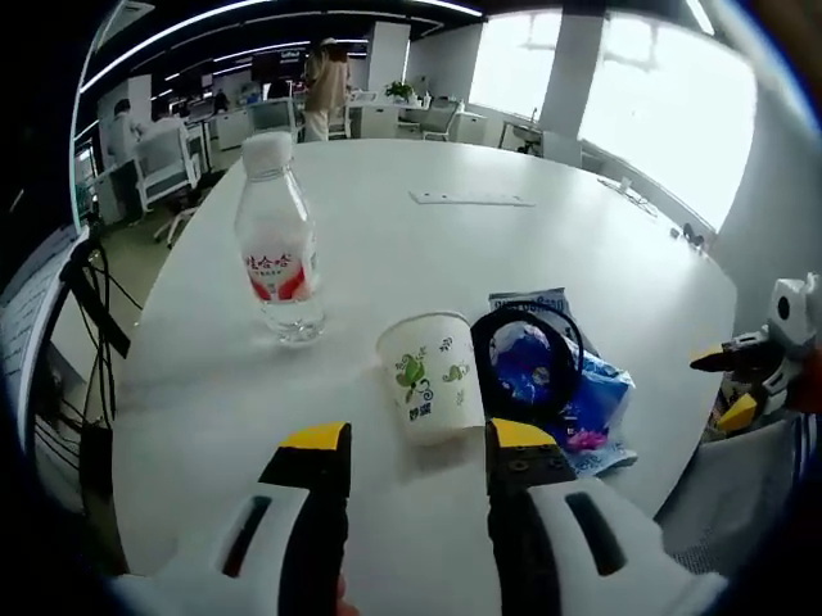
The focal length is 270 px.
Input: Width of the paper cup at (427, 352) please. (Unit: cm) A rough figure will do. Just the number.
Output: 6
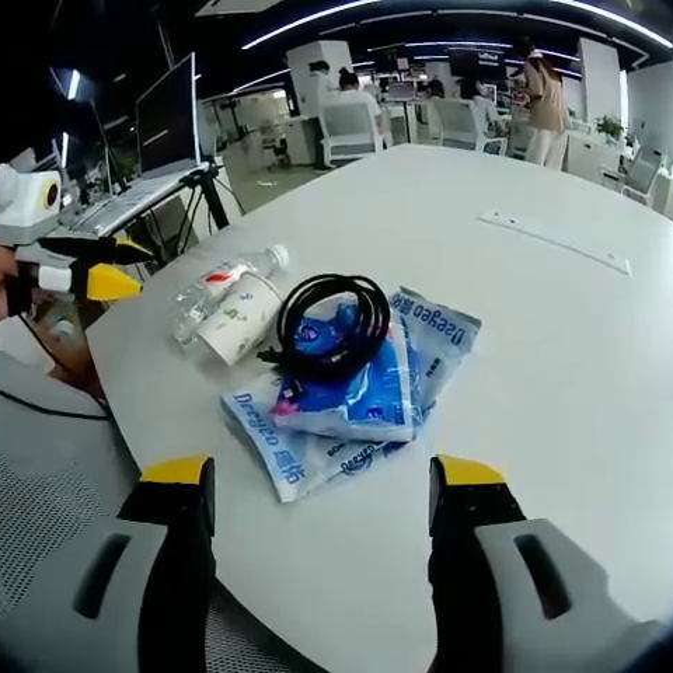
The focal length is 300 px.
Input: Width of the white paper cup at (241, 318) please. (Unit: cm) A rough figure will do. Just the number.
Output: 5
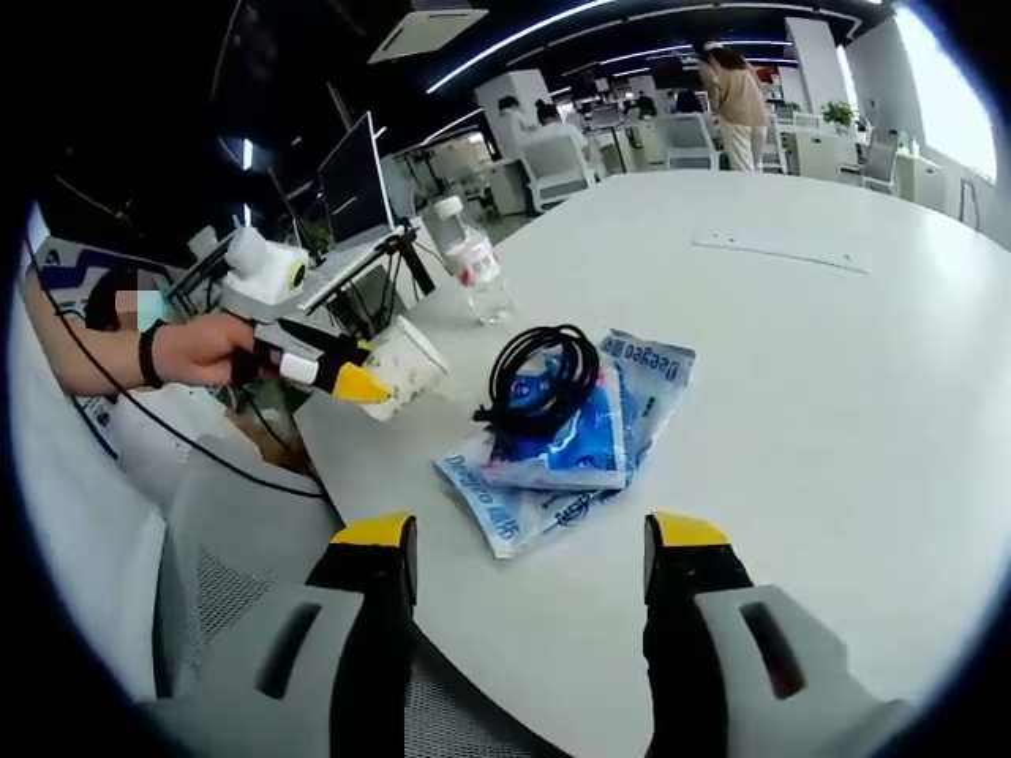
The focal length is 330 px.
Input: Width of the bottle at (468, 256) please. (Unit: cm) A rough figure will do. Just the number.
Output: 6
